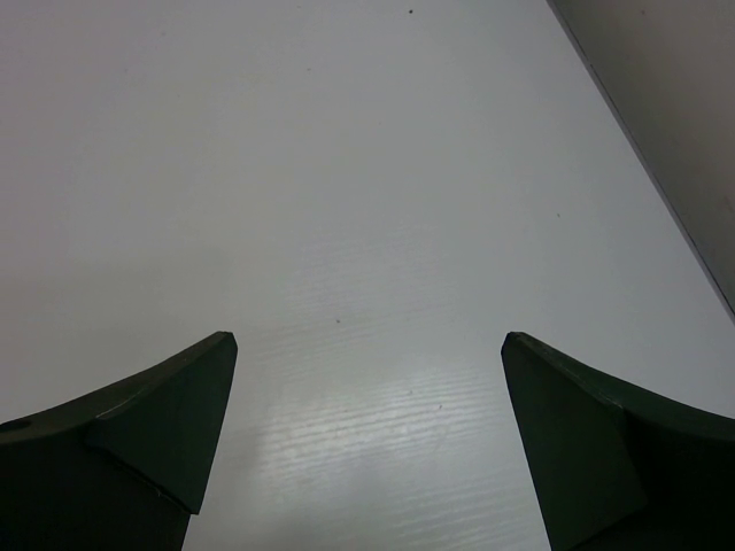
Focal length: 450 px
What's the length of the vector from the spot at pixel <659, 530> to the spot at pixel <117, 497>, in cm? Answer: 9.3 centimetres.
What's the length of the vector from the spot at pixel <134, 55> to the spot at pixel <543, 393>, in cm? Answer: 40.1 centimetres.
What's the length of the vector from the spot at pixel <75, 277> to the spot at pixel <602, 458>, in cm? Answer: 30.1 centimetres.
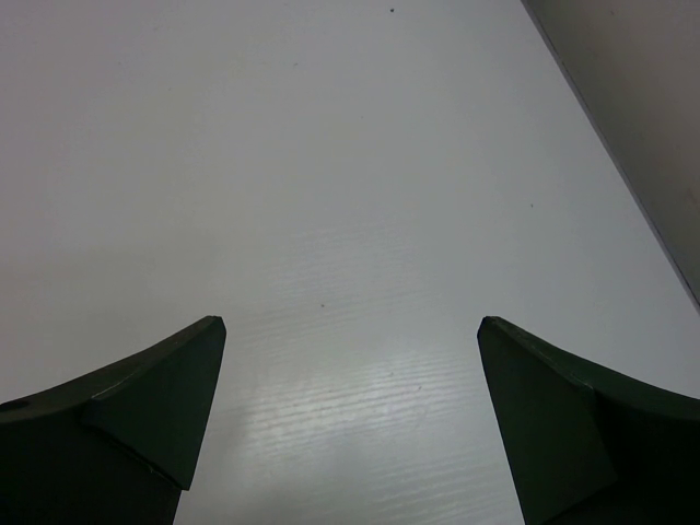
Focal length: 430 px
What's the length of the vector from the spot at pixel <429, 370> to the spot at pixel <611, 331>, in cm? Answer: 15.8 centimetres.
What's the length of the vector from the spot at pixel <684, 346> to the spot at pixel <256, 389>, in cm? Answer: 33.6 centimetres.
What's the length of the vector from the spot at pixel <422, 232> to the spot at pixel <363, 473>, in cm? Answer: 17.8 centimetres.
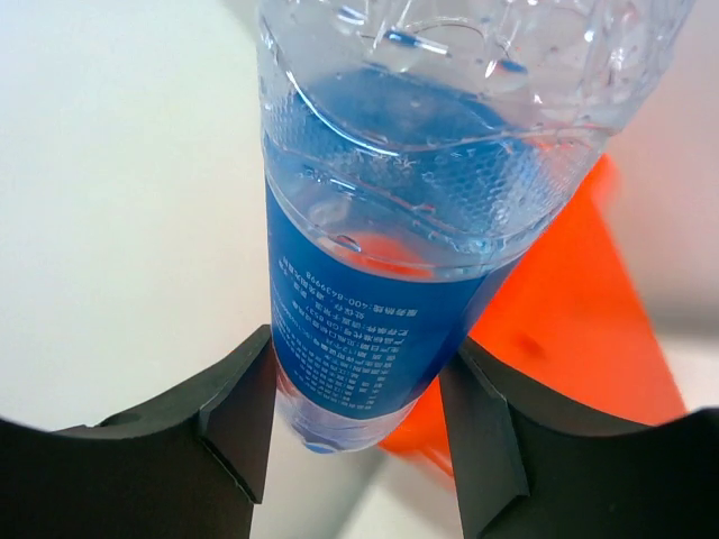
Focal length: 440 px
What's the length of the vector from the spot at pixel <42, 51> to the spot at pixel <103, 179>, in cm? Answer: 16.9 centimetres.
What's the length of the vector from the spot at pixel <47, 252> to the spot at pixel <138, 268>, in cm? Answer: 10.9 centimetres.
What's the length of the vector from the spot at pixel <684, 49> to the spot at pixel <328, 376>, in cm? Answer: 46.6 centimetres.
